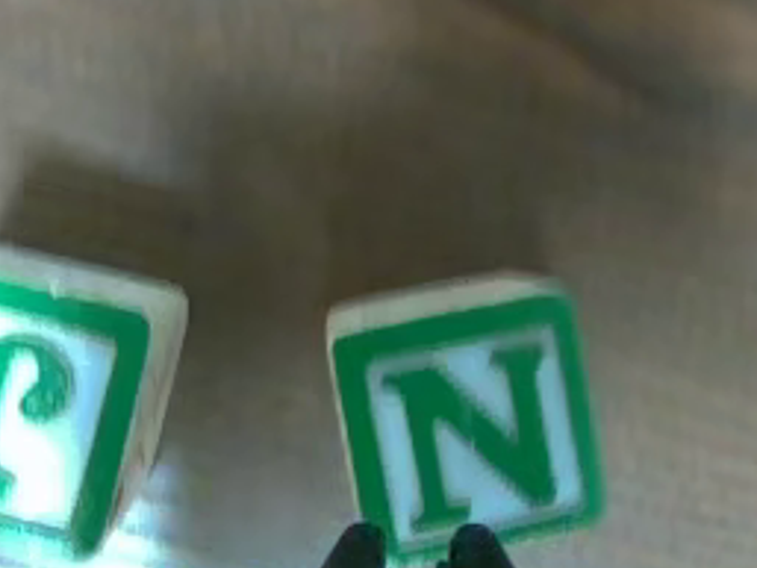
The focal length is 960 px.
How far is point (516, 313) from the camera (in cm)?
11.2
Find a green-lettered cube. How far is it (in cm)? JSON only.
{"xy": [455, 357], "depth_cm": 11.1}
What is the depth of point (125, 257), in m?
0.138
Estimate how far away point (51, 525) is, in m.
0.107
